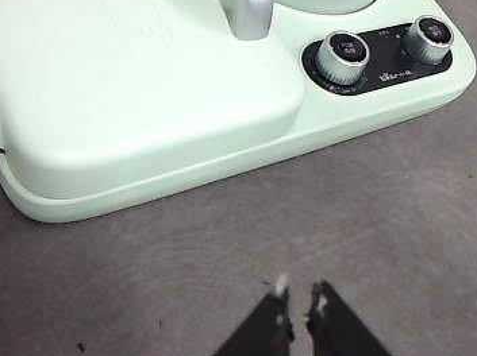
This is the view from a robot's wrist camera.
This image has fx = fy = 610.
With x increasing rightward, is the step dx from the image centre to the knob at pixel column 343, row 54 positive? yes
A card covers exactly one half of the image, right or left. Which half must it be if the knob is showing? left
